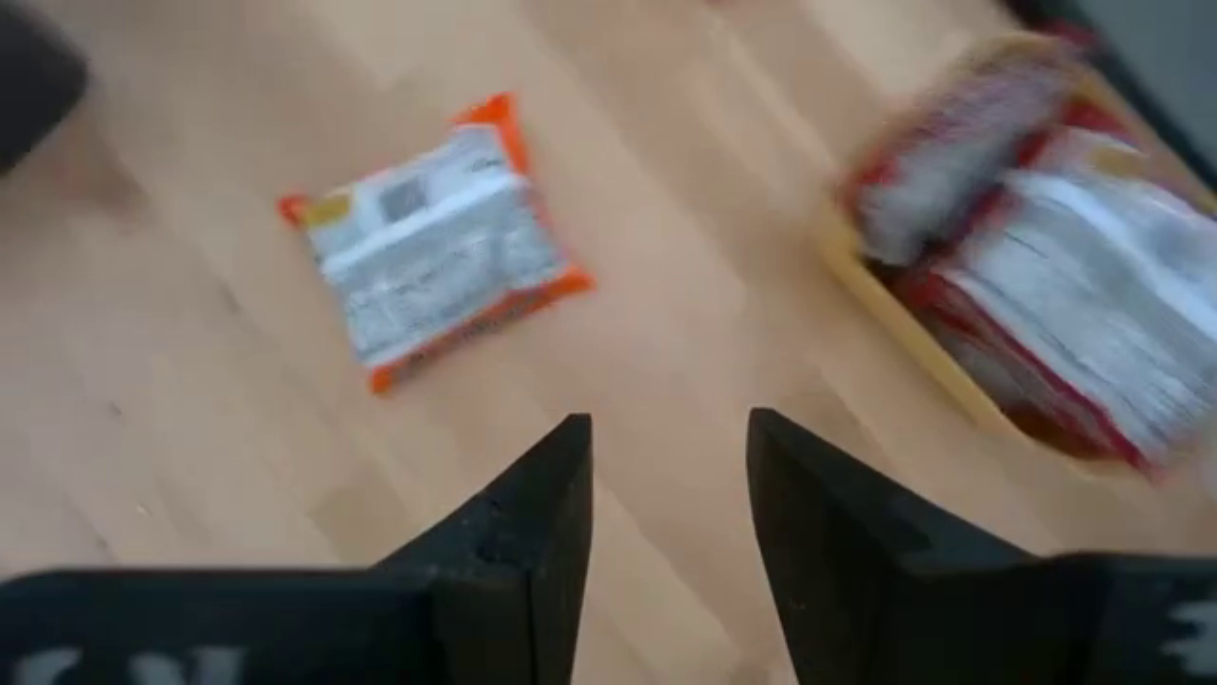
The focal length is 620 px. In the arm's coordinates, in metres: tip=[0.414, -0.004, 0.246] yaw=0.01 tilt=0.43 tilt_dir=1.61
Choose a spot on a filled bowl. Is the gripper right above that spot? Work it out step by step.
Filled bowl: at (911, 322)
Spot straight below the gripper: (630, 406)
Gap right in the image ~ 0.152 m
Gap up in the image ~ 0.046 m
Image right, in the arm's axes = (cos(yaw), sin(yaw)) = (cos(0.01), sin(0.01)) = (1.000, 0.010)
Image up, in the arm's axes = (-sin(yaw), cos(yaw)) = (-0.010, 1.000)
Move = gap right * image right + gap up * image up = 0.152 * (1.000, 0.010) + 0.046 * (-0.010, 1.000) = (0.152, 0.048) m
New position = tip + move = (0.414, -0.004) + (0.152, 0.048) = (0.566, 0.044) m
Length of the move = sqrt(0.152**2 + 0.048**2) = 0.159 m
Lined up (within 0.02 m)? 0.159 >= 0.02, so no
